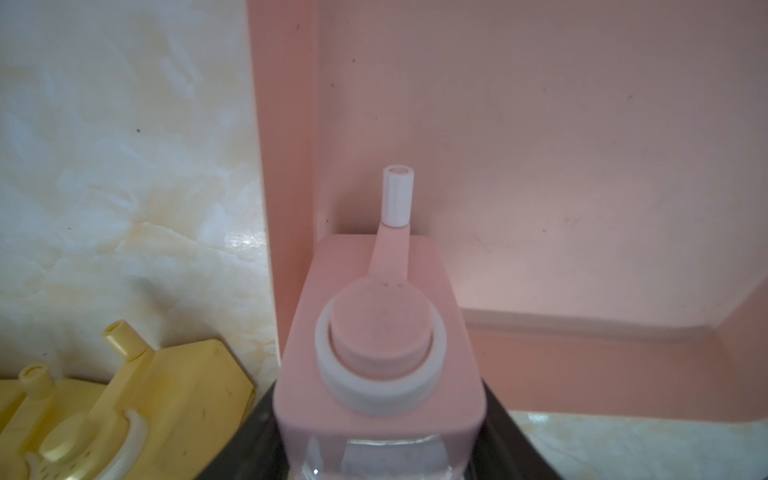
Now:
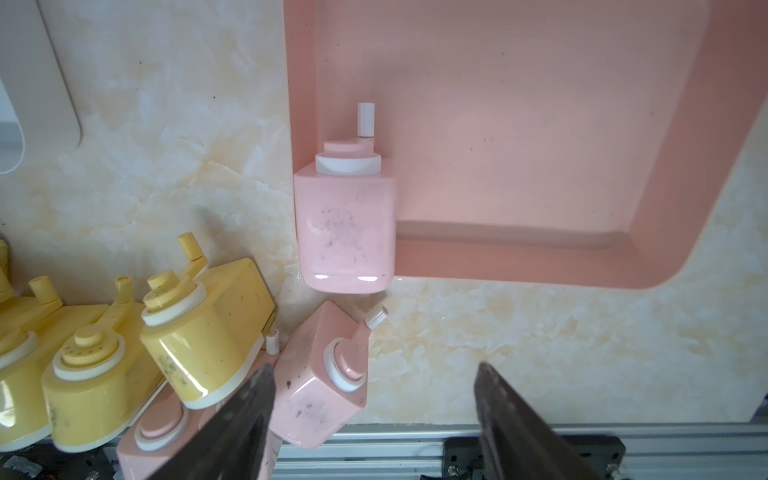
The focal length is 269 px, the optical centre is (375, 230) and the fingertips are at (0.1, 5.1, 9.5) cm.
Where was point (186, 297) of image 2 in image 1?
[111, 462]
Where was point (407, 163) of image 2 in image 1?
[447, 241]
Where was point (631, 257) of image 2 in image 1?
[718, 366]
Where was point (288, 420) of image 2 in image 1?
out of view
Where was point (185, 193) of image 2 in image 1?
[113, 260]
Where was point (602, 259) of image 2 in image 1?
[679, 362]
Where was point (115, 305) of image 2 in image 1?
[28, 402]
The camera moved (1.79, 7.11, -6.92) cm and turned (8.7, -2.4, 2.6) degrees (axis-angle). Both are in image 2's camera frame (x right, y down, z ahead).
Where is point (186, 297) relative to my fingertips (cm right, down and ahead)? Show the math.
In image 1: (111, 462)
Lens distortion: small
With the camera's turn undone = (111, 462) rotated by (-8.7, 2.4, -2.6) degrees = (105, 546)
Disparity in y = 546 - 297 = 249 px
Pixels from centre = 546 - 230 = 316 px
Depth = (focal length * move down - pixels from centre * move ahead) / disparity = (269 * 7.11 - 316 * (-6.92)) / 249 = (1912.59 - (-2186.72)) / 249 = 4099.31 / 249 = 16.5 cm
Right of the camera ~ -11.6 cm
Down from the camera ~ 3.9 cm
From the fingertips = (right, down, depth) - fingertips = (-11.6, 3.9, 16.5) - (0.1, 5.1, 9.5) = (-11.7, -1.2, 7.0) cm
Between the fingers? no
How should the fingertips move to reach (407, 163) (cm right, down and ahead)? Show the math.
In image 1: (447, 241)
Lens distortion: small
With the camera's turn undone = (447, 241) rotated by (-8.7, 2.4, -2.6) degrees = (462, 279)
Disparity in y = 279 - 163 = 116 px
Pixels from centre = 279 - 230 = 49 px
Depth = (focal length * move down - pixels from centre * move ahead) / disparity = (269 * 7.11 - 49 * (-6.92)) / 116 = (1912.59 - (-339.08)) / 116 = 2251.67 / 116 = 19.4 cm
Right of the camera ~ 2.3 cm
Down from the camera ~ -4.5 cm
From the fingertips = (right, down, depth) - fingertips = (2.3, -4.5, 19.4) - (0.1, 5.1, 9.5) = (2.2, -9.6, 9.9) cm
Between the fingers? no
